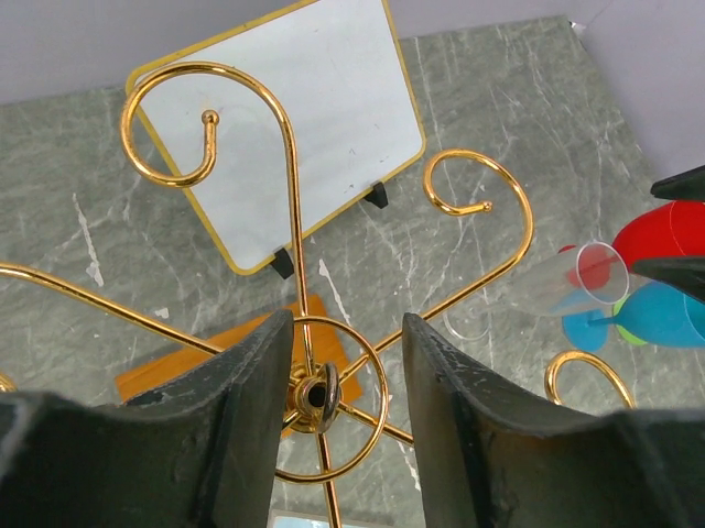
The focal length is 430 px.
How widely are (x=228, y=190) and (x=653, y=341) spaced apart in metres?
0.49

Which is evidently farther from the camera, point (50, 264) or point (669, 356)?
point (669, 356)

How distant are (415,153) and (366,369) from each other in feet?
0.90

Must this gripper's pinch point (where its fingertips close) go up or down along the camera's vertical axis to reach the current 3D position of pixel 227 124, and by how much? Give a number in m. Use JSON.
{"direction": "up", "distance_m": 0.152}

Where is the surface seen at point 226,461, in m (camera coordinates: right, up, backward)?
(-0.022, -0.034, -0.076)

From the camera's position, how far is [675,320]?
43.4 cm

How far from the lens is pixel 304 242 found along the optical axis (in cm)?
50.3

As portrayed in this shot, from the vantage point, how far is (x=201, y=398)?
3.05 inches

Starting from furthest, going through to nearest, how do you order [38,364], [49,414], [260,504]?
[38,364]
[260,504]
[49,414]

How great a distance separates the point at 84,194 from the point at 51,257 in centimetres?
7.4

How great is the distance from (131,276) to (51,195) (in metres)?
0.12

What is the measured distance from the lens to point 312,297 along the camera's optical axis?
0.47 metres

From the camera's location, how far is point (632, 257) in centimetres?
49.3

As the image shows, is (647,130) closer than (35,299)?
No

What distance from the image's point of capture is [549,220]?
618 mm

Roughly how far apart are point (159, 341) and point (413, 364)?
14.64 inches

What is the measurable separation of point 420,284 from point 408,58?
1.106 ft

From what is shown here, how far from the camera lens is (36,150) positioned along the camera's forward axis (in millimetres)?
445

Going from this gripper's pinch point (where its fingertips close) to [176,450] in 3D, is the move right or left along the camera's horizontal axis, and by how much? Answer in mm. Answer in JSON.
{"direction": "left", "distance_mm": 24}

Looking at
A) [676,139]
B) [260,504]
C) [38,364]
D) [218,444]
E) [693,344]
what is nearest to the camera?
[218,444]

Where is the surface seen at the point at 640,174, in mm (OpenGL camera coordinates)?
(476, 153, -702)

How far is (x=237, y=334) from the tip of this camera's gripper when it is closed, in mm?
315

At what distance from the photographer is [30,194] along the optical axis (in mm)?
432

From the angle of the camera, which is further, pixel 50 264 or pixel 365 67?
pixel 365 67

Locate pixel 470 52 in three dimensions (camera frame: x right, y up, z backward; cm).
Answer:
(18.5, 33.3, -66.4)

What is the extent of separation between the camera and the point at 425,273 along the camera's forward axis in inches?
21.16

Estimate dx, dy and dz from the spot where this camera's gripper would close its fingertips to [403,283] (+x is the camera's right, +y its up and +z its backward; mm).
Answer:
(62, -1, -376)
